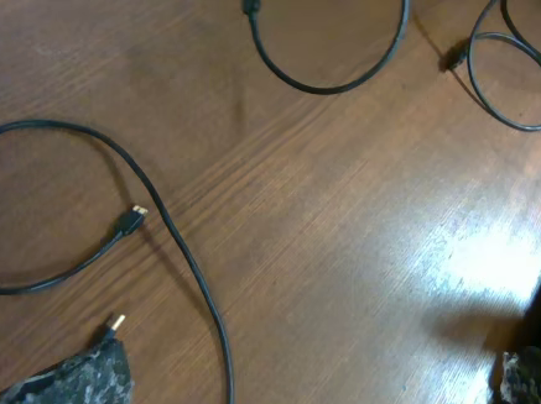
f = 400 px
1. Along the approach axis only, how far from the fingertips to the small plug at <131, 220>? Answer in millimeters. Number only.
233
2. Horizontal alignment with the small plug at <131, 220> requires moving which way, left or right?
left
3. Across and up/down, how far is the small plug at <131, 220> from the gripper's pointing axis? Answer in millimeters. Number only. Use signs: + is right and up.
-166, -74
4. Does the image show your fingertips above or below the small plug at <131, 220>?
below
